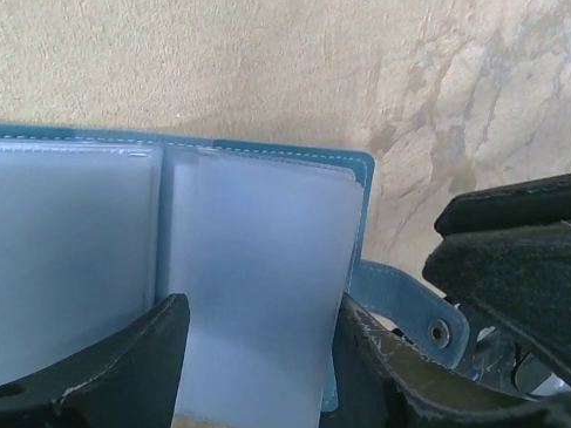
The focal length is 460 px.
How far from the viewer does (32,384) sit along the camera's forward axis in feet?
0.243

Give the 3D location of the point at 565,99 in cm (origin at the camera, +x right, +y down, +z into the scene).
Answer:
(16.5, -6.7, 26.8)

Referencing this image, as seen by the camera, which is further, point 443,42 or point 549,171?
point 549,171

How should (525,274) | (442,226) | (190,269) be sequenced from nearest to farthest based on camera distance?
(525,274)
(442,226)
(190,269)

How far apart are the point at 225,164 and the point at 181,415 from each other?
0.350 feet

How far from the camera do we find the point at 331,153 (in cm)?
18.2

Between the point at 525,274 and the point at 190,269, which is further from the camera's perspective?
the point at 190,269

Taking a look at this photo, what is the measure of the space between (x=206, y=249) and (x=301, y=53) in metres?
0.077

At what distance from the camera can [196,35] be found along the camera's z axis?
0.143 m

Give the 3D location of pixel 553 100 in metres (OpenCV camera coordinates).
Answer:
(0.154, -0.065, 0.261)

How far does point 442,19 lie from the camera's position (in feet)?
0.646

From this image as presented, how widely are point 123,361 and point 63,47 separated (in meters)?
0.088

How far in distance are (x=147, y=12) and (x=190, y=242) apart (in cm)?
7.0

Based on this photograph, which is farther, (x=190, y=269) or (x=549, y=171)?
(x=549, y=171)

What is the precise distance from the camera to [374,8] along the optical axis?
0.176 m

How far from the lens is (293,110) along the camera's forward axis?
0.169 metres

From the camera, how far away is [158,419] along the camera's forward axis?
0.352ft

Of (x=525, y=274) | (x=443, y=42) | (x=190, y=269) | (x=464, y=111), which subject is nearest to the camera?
(x=525, y=274)

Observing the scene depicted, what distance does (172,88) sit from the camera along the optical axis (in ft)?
0.470

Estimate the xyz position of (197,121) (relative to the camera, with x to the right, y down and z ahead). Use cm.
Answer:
(-2.9, -3.0, 15.1)

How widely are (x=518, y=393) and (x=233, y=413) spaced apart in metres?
0.260

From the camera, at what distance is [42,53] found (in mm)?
122

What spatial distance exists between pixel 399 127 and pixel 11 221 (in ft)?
0.501
